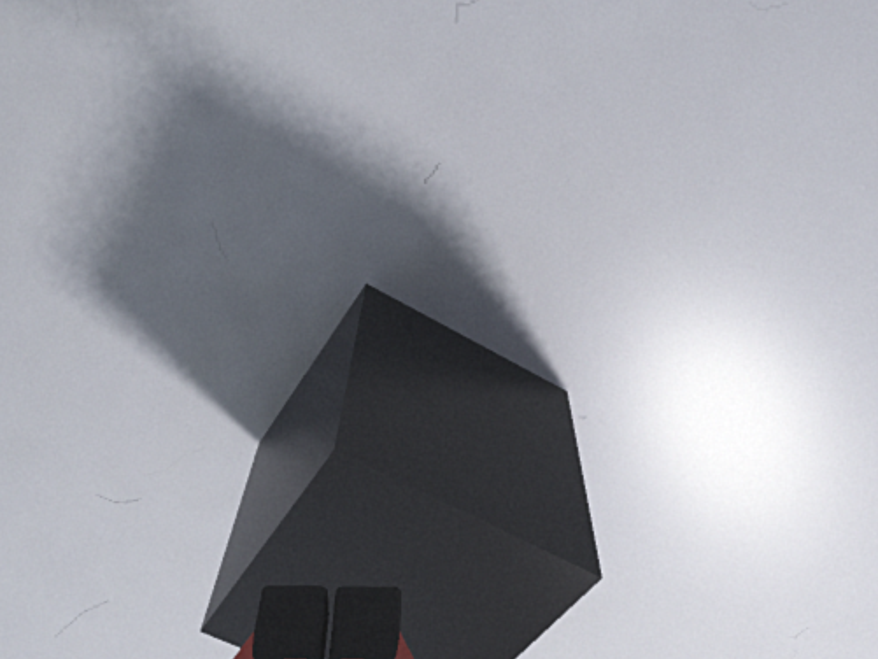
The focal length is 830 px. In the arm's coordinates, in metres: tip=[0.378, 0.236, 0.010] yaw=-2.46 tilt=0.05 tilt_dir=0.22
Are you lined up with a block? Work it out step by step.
Block: at (417, 496)
Spot straight below the gripper: (349, 493)
Gap right in the picture ≈ 0.011 m
Gap up in the picture ≈ 0.000 m
Picture right, in the arm's axes = (cos(yaw), sin(yaw)) = (cos(-2.46), sin(-2.46)) = (-0.777, -0.630)
Picture up, in the arm's axes = (-sin(yaw), cos(yaw)) = (0.630, -0.777)
Move = gap right × picture right + gap up × picture up = 0.011 × (-0.777, -0.630) + 0.000 × (0.630, -0.777) = (-0.009, -0.007) m
Goal = tip + move = (0.378, 0.236) + (-0.009, -0.007) = (0.369, 0.229) m
Distance to move = √((-0.009)² + (-0.007)²) = 0.011 m
Lined up (within 0.02 m)? 0.011 < 0.02, so yes
